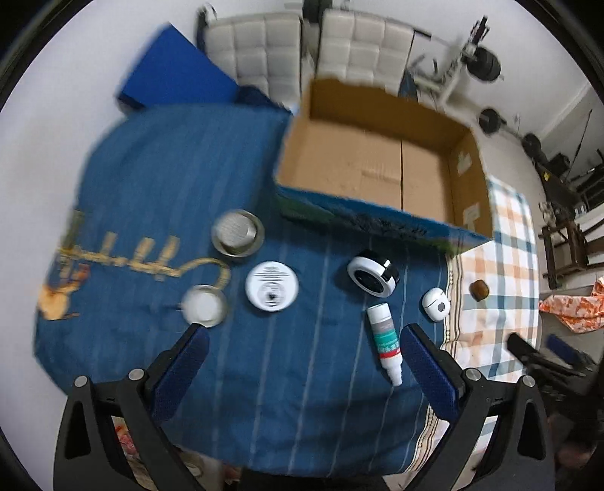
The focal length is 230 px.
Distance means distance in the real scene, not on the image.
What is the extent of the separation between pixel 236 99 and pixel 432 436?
3.714ft

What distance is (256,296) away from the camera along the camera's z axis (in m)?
0.298

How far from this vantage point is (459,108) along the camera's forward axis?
5.055ft

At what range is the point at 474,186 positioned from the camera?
0.316 m

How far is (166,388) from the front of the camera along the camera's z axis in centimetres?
6.7

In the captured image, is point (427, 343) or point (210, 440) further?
point (210, 440)

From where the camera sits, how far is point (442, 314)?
0.320 meters

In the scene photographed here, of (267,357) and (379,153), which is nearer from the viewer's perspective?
(267,357)

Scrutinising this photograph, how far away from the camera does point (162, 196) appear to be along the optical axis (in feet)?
1.143

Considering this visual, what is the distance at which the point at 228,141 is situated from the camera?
385 millimetres

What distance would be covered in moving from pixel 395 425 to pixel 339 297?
23.6 centimetres

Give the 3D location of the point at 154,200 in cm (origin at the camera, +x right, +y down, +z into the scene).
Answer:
(-26.5, -9.9, 34.5)

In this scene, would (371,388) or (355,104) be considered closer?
(371,388)

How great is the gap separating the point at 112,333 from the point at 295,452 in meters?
0.358

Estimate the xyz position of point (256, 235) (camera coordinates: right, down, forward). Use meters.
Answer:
(-0.067, -0.030, 0.329)

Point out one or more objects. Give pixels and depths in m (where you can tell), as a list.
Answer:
- metal strainer cup (237, 232): 0.302 m
- blue cushion (170, 72)
- white earbud case (436, 304): 0.322 m
- blue striped cloth (158, 181): 0.352 m
- spray bottle (385, 338): 0.298 m
- white round tin (271, 286): 0.301 m

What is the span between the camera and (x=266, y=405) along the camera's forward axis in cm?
28.1

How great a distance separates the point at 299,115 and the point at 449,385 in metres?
0.388
